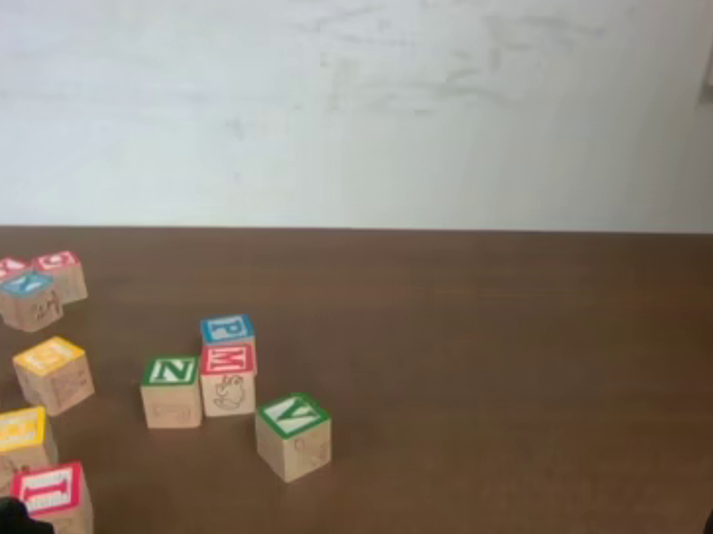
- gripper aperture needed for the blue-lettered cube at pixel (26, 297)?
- 4.0 centimeters
